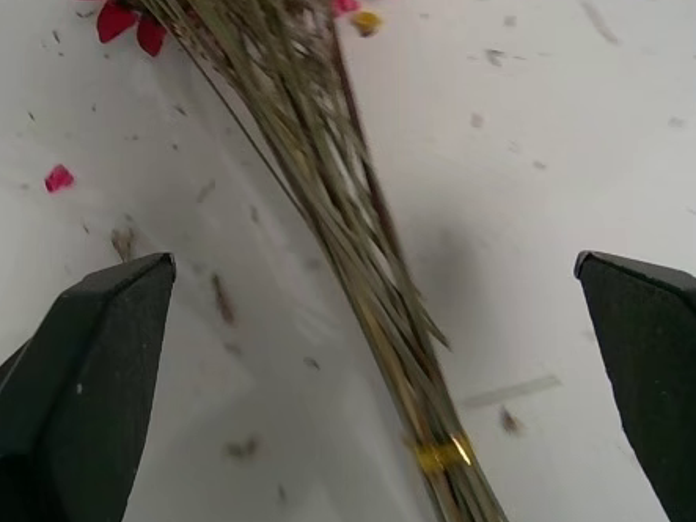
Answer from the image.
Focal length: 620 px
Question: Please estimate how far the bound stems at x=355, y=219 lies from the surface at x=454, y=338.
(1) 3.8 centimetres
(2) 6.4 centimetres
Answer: 1

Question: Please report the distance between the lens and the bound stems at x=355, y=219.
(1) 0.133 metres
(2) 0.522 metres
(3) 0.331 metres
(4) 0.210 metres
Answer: 1

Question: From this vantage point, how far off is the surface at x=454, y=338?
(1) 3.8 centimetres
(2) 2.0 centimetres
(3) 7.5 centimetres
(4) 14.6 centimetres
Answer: 4

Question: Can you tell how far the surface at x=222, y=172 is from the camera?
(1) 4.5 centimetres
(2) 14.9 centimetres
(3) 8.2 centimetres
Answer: 2

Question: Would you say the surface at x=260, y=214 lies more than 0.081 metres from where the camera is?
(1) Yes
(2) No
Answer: 1

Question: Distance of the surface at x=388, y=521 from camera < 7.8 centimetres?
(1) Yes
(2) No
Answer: 2

